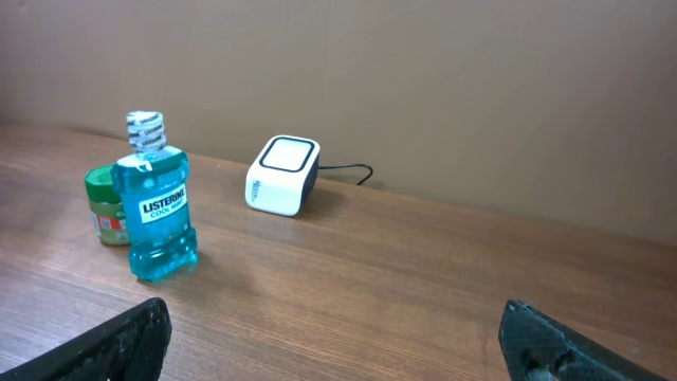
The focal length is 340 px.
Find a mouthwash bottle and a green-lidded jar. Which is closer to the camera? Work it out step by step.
Mouthwash bottle: pixel (149, 173), depth ≈ 32.3 cm
Green-lidded jar: pixel (104, 200), depth ≈ 38.4 cm
Depths: 32.3 < 38.4
Answer: mouthwash bottle
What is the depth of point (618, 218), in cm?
57.6
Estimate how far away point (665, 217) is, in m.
0.557
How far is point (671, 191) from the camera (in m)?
0.540
